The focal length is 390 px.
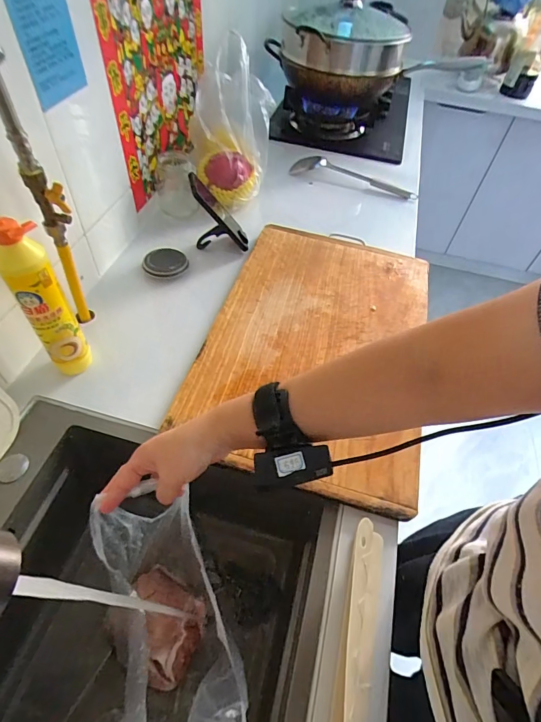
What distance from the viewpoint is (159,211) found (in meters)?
0.822

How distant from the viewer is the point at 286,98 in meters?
1.130

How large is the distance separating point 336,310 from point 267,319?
0.125m

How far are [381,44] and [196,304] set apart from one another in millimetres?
773

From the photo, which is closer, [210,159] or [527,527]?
[527,527]

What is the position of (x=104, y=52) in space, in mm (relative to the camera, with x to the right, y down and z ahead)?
(-246, -459, 583)

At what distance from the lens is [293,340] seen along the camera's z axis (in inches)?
25.01

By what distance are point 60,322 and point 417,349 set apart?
0.429m

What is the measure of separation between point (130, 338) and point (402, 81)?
128.0 centimetres

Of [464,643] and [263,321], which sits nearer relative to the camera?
[464,643]

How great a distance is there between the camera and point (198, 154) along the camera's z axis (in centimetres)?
83.0

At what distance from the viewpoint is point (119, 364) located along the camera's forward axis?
68.2 cm

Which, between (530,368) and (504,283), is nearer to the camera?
(530,368)

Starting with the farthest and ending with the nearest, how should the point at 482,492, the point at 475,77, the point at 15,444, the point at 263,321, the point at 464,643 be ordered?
the point at 475,77 > the point at 482,492 > the point at 263,321 > the point at 15,444 > the point at 464,643

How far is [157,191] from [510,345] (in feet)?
2.465

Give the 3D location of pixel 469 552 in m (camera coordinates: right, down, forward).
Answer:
(0.178, 0.171, 0.349)

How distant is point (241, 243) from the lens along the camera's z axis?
2.537 ft

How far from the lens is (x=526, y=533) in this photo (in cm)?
24.8

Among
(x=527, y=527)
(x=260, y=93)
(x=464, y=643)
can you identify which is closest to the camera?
(x=527, y=527)

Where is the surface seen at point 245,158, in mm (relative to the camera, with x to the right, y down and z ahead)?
(-54, -433, 838)

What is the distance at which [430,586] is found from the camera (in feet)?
1.196

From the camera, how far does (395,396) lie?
0.330 m

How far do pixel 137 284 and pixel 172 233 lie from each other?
17.8 cm
